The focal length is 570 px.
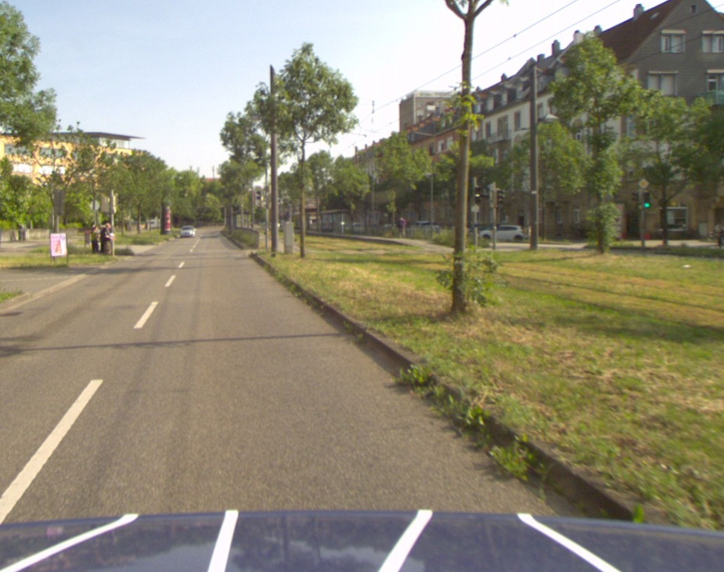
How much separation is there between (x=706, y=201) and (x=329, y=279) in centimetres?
4986

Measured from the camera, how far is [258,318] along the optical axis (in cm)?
977

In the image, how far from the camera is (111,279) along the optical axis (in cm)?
1680

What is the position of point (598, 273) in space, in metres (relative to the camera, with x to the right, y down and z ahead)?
(6.45, -0.49, 18.67)

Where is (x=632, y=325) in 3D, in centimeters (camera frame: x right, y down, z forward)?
(375, 52, 970)

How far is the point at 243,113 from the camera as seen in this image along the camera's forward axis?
31147mm

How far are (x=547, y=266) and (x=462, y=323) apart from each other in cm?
1403

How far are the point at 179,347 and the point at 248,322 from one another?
209 centimetres

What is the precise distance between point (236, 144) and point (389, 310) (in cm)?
2187

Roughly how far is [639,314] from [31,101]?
1873 centimetres

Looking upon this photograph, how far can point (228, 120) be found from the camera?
29.3 metres

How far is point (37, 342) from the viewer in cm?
774

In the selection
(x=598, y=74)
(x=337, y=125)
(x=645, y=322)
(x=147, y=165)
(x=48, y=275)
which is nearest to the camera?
(x=645, y=322)

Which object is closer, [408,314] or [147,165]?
[408,314]

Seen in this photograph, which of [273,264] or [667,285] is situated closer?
[667,285]

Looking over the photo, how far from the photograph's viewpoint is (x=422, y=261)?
74.7 feet

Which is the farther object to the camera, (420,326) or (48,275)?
(48,275)

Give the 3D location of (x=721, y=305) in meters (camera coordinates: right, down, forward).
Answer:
(6.09, 0.25, 12.07)

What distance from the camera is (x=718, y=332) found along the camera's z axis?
942 cm

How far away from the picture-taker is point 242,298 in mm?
12323

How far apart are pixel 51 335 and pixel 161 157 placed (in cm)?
6007

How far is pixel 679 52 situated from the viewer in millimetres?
52968

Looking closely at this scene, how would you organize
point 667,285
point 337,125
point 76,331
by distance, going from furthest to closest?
point 337,125 > point 667,285 > point 76,331
